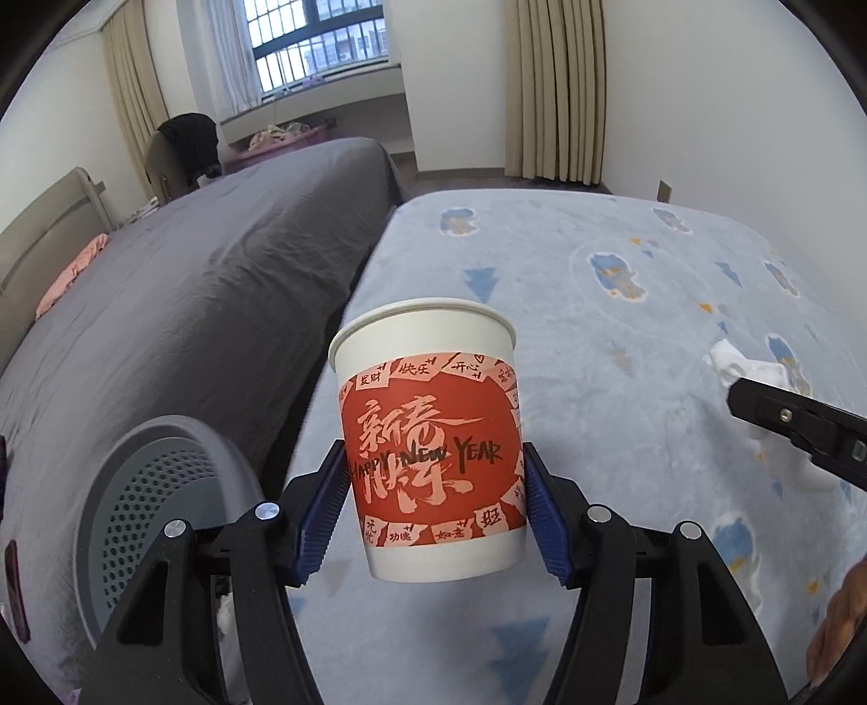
[request] Which is the more faraway one, the grey sheet @ (203, 309) or the red-printed paper cup @ (426, 370)? Reply in plain English.
[reply] Looking at the grey sheet @ (203, 309) and the red-printed paper cup @ (426, 370), the one further back is the grey sheet.
[request] Ignore everything else; how wide is the red-printed paper cup @ (426, 370) in centimeters? Reply in plain English.
[reply] Edge to edge, the red-printed paper cup @ (426, 370) spans 5.4 centimeters.
